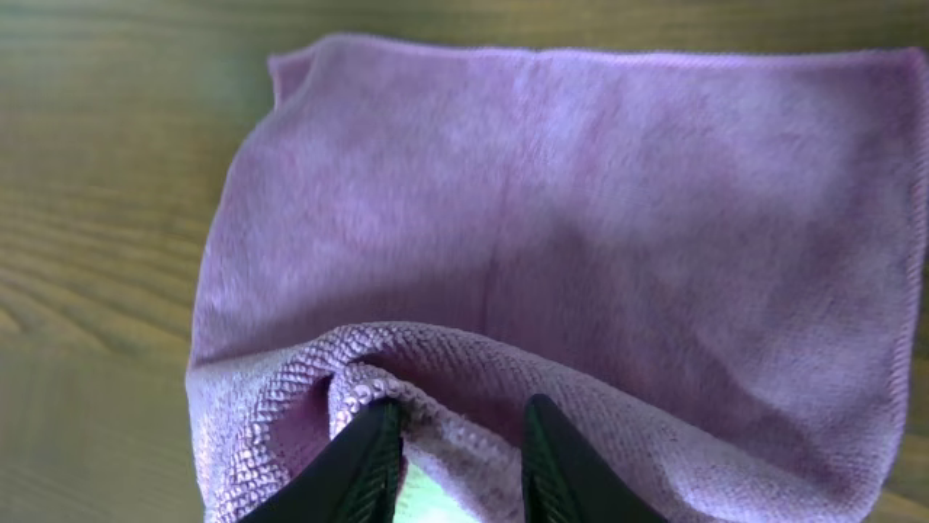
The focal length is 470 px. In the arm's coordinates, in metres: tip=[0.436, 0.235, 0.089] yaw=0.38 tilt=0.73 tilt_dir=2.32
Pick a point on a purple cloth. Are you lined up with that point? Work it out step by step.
Purple cloth: at (617, 227)
Spot straight below the gripper: (472, 427)
Offset right in the image ~ 0.035 m
Offset up in the image ~ 0.070 m
Image right, in the arm's axes = (cos(yaw), sin(yaw)) = (cos(0.38), sin(0.38)) = (0.929, 0.371)
Image up, in the arm's axes = (-sin(yaw), cos(yaw)) = (-0.371, 0.929)
Move = offset right * image right + offset up * image up = 0.035 * (0.929, 0.371) + 0.070 * (-0.371, 0.929) = (0.007, 0.078) m
New position = tip + move = (0.436, 0.235) + (0.007, 0.078) = (0.443, 0.313) m
Length of the move = sqrt(0.007**2 + 0.078**2) = 0.078 m
Lined up (within 0.02 m)? 0.078 >= 0.02, so no
